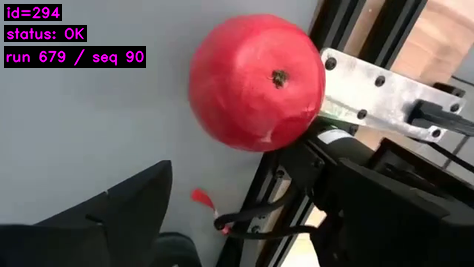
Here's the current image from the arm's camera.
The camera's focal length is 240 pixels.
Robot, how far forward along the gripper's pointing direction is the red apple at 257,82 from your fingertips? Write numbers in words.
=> Two centimetres.
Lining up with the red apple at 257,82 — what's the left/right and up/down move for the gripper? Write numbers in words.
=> Zero centimetres to the left, then four centimetres up.
